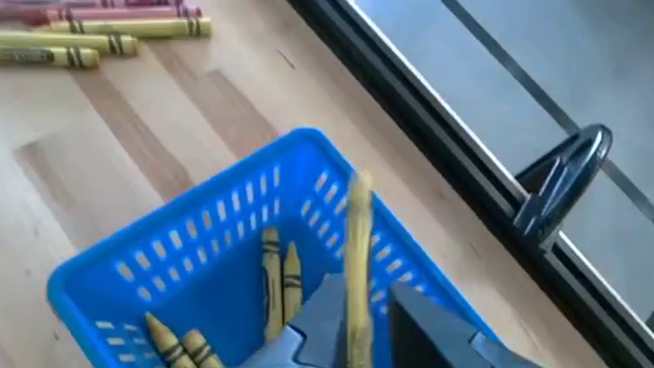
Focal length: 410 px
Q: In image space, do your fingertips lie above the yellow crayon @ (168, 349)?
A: yes
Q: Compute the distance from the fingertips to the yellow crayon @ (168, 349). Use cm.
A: about 10.9 cm
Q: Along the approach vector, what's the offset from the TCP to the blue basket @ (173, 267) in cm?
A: about 5.7 cm
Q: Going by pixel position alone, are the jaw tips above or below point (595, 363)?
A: above
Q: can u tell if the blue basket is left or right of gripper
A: left
